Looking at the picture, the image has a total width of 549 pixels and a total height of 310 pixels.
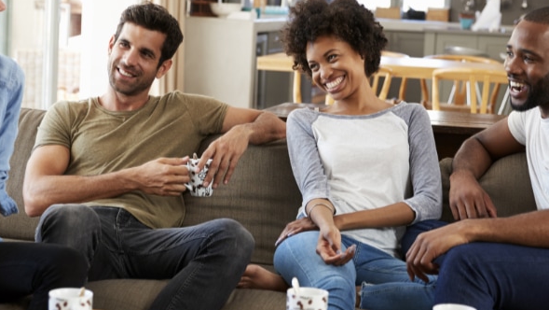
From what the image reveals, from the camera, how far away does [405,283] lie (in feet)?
7.69

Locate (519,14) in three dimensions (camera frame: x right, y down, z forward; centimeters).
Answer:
(229, -131, 945)

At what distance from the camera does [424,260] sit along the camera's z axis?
224 cm

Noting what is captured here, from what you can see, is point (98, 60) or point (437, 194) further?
point (98, 60)

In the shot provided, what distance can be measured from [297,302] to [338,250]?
2.23ft

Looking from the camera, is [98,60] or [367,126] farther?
[98,60]

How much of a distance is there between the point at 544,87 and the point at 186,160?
34.4 inches

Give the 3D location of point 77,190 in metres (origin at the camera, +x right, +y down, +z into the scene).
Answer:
(-0.49, 0.09, 2.54)

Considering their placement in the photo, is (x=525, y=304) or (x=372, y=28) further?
(x=372, y=28)

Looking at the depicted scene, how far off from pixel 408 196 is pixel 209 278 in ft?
2.05

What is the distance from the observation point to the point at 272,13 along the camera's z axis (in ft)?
25.6

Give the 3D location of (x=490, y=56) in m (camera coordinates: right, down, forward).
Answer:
(1.58, -0.72, 7.41)

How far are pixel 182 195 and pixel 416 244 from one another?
0.79 m

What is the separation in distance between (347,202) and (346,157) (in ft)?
0.39

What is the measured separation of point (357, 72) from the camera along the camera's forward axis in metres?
2.67

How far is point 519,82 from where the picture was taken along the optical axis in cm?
239

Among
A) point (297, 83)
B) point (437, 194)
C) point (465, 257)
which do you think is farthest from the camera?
point (297, 83)

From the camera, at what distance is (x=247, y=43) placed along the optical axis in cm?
685

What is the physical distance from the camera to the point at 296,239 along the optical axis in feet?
7.96

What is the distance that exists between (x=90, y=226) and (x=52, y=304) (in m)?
0.80

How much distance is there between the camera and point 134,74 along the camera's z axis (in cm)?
267

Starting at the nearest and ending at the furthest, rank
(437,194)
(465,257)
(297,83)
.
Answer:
(465,257), (437,194), (297,83)

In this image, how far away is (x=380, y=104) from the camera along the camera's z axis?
8.90 ft
